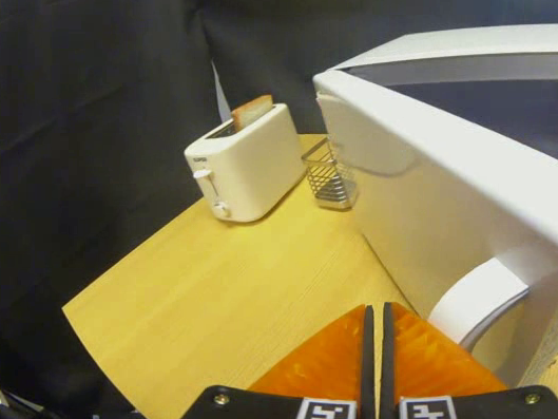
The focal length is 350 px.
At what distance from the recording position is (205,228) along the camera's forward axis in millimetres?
698

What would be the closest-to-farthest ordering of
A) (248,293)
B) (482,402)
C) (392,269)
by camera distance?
(482,402), (392,269), (248,293)

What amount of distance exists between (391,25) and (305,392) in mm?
745

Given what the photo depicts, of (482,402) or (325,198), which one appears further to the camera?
(325,198)

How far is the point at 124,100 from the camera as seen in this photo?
2.915 feet

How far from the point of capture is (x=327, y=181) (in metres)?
0.631

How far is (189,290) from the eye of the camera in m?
0.515

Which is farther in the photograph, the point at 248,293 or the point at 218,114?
the point at 218,114

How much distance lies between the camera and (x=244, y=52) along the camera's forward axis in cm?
93.5

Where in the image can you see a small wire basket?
(329, 177)

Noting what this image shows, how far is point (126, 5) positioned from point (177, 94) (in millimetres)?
374

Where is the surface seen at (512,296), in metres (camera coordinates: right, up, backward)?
(0.079, -0.038, -0.099)

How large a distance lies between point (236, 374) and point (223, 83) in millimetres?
1015

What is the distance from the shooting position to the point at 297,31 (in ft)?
2.538

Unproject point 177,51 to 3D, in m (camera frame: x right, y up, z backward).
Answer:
(-0.354, 0.539, -0.955)

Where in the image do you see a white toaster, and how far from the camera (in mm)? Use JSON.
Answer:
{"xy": [247, 160], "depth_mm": 581}

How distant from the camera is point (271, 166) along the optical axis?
25.03 inches

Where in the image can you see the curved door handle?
(476, 304)

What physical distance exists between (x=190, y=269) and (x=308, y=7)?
27.99 inches

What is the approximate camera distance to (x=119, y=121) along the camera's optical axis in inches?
35.26

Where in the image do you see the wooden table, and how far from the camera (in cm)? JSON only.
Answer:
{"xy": [204, 294], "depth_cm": 49.2}
